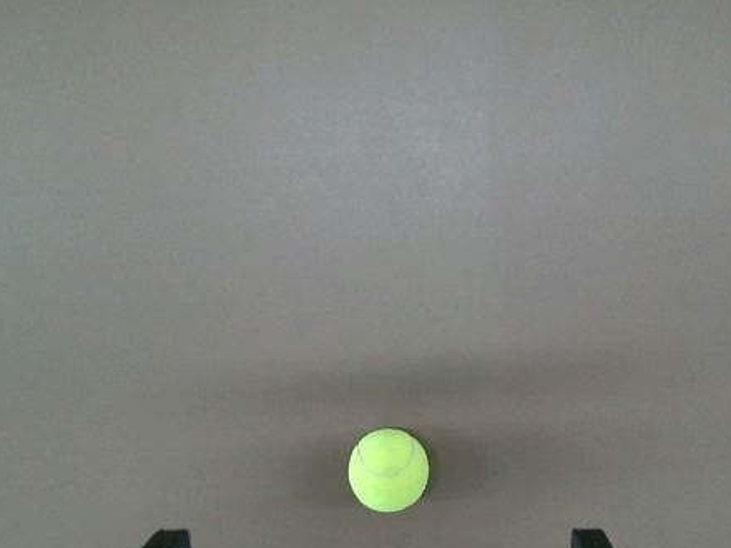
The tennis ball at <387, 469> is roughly 6.5cm across.
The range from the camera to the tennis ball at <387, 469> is 49.5cm.
